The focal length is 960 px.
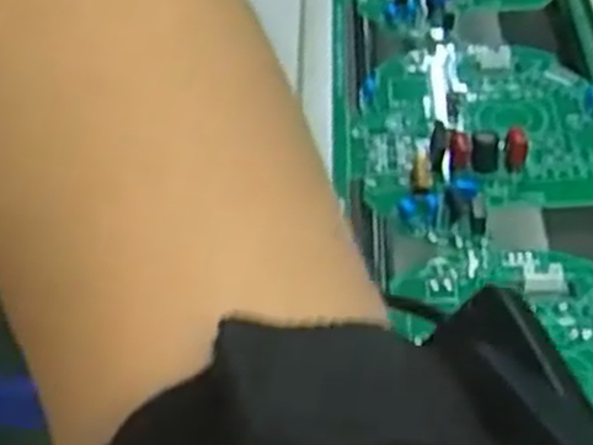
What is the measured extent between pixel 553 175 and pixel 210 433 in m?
0.21

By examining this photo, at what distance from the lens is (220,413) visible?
12.7 cm

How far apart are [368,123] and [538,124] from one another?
5.7 centimetres

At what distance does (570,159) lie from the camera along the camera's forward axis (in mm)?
317

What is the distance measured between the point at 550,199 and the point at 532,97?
50 millimetres

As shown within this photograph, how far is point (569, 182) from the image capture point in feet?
1.02

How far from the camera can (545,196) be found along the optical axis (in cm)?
31.0

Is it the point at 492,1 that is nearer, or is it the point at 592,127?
the point at 592,127

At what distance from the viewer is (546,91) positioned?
13.52 inches

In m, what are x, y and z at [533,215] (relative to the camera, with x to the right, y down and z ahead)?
(0.074, -0.002, 0.306)

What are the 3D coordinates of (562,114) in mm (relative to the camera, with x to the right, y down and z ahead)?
(91, -37, 333)

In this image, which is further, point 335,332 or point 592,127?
point 592,127

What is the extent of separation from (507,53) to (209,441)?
25.8cm

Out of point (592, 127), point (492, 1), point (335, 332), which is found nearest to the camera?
point (335, 332)

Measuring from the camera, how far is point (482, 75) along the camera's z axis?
35.2 cm

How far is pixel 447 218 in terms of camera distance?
11.87 inches

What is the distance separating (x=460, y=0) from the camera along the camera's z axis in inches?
15.09

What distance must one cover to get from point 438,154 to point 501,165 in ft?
0.07

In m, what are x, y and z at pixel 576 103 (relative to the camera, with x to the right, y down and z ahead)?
(0.095, -0.041, 0.334)

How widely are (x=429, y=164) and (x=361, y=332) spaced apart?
7.31 inches

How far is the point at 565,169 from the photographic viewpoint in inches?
12.38

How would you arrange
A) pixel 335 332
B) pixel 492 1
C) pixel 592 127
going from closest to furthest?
1. pixel 335 332
2. pixel 592 127
3. pixel 492 1
